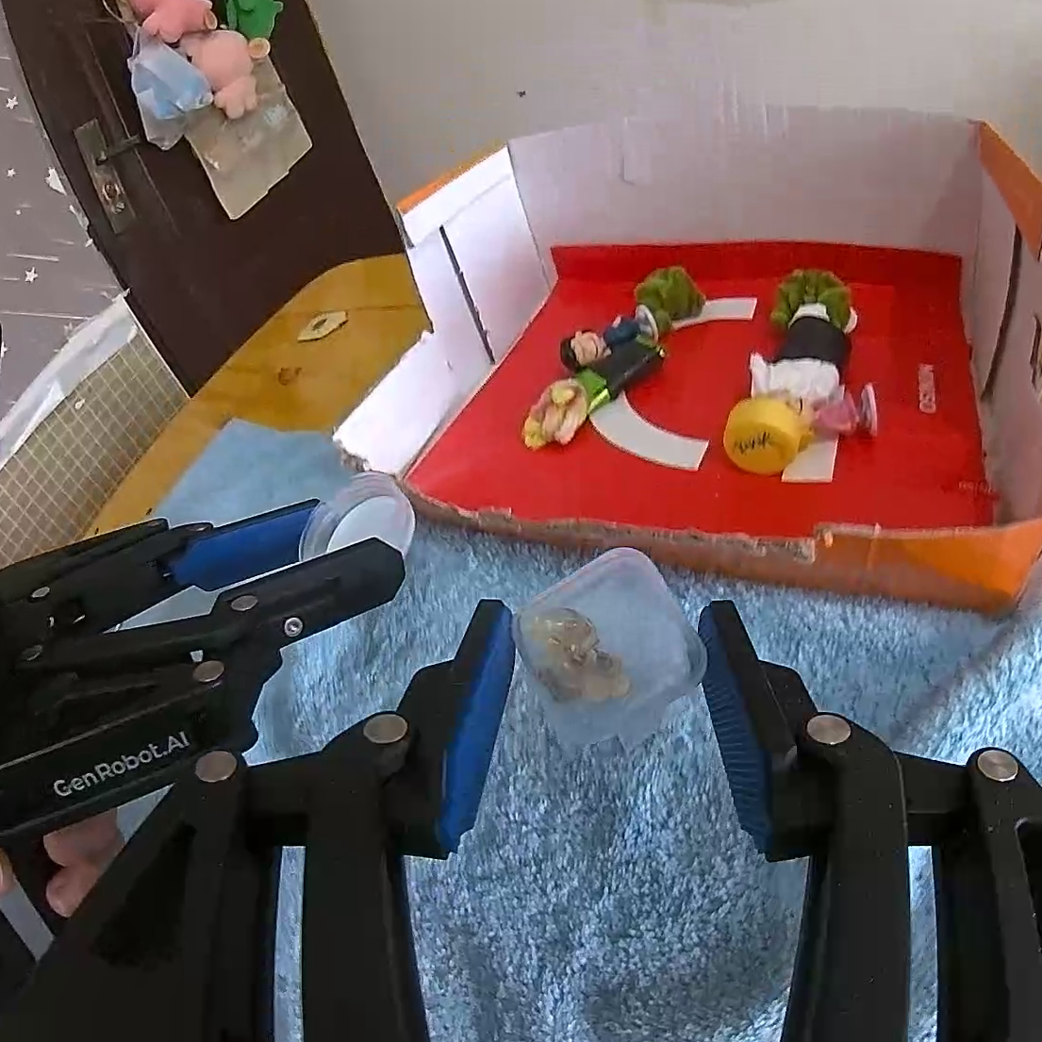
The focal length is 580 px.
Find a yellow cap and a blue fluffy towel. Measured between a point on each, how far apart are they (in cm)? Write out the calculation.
Yellow cap: pixel (766, 435), depth ≈ 21.1 cm
Blue fluffy towel: pixel (619, 954), depth ≈ 12.1 cm
Gap in the image plane ≈ 15.9 cm
Depth gap = 21.1 - 12.1 = 9.0 cm
Distance = √(gap in the image plane² + depth gap²) = √(15.9² + 9.0²) = 18.3 cm
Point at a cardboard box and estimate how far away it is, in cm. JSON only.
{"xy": [928, 184], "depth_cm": 23.9}
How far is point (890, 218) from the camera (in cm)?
26.3
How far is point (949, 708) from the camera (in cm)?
13.6
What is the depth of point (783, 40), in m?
0.871
